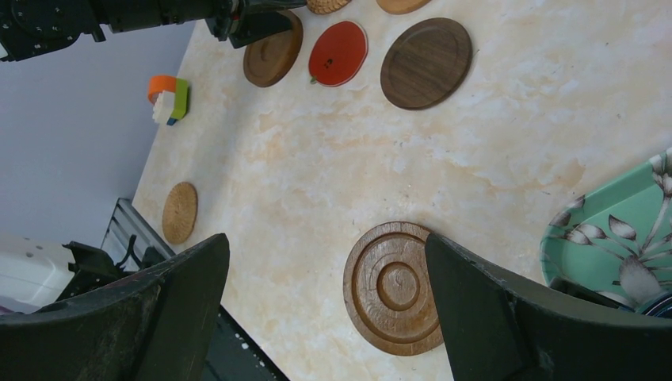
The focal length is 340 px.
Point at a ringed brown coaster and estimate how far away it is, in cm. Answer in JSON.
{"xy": [391, 305], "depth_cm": 29.5}
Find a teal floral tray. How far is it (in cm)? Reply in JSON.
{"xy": [608, 236], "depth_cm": 21.3}
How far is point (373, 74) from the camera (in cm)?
36.2
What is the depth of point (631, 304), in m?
0.201
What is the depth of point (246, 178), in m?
0.462
